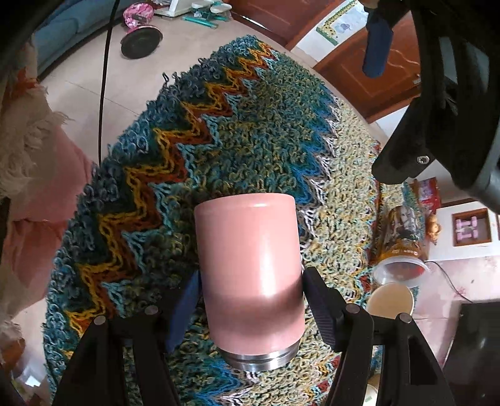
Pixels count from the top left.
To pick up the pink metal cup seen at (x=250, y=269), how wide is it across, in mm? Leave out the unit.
57

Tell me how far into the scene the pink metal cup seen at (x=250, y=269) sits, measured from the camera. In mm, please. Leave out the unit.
93

